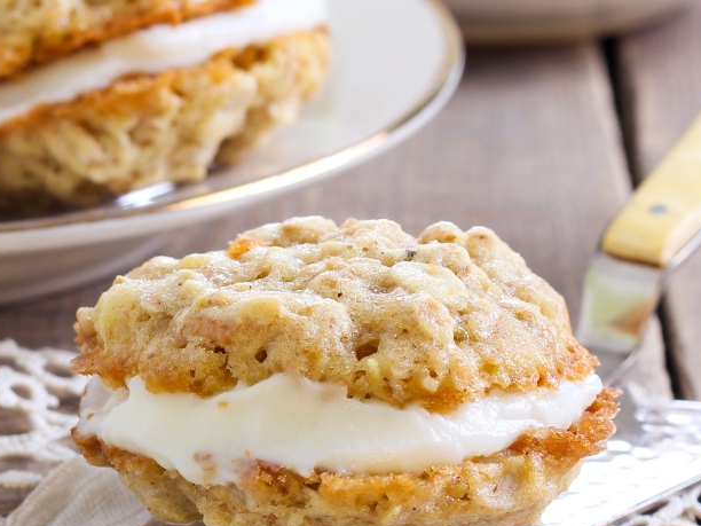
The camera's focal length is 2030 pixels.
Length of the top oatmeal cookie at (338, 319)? approx. 6.5 cm
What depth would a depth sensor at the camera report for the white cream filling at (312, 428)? approx. 26.2 cm
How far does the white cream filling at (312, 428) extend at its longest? approx. 6.5 cm
